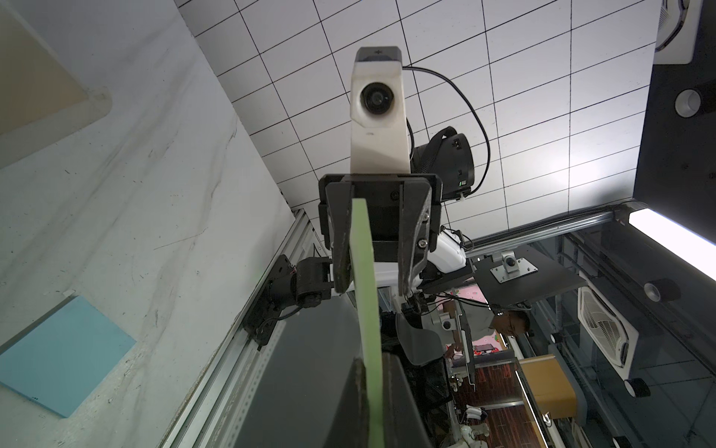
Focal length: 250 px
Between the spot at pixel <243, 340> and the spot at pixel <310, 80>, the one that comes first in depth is the spot at pixel <243, 340>.
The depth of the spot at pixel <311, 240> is 79.0 cm.
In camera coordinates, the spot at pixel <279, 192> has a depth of 69.8 cm.
